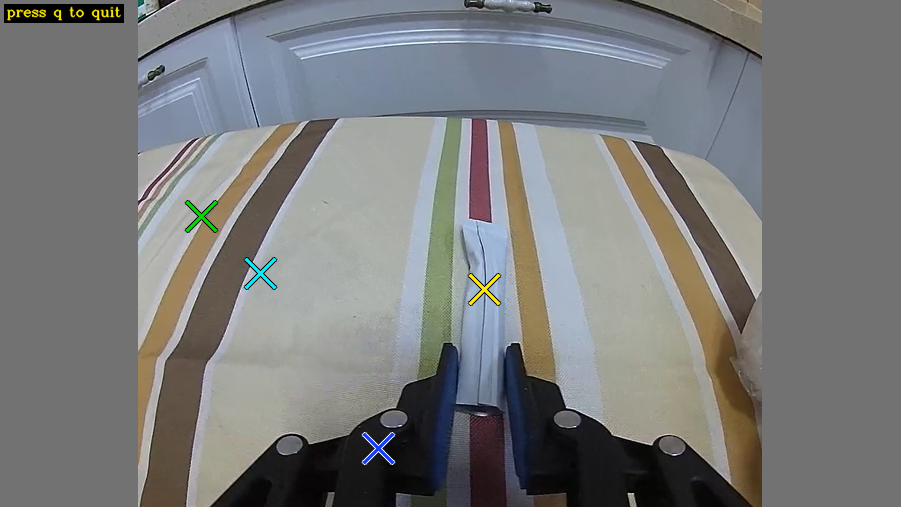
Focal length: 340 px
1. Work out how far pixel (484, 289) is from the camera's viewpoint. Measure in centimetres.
roughly 14.3 centimetres
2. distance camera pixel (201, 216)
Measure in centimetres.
roughly 19.0 centimetres
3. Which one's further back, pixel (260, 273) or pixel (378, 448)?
pixel (260, 273)
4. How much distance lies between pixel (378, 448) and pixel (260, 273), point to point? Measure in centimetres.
roughly 12.6 centimetres
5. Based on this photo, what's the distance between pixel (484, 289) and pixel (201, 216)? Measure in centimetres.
roughly 19.8 centimetres
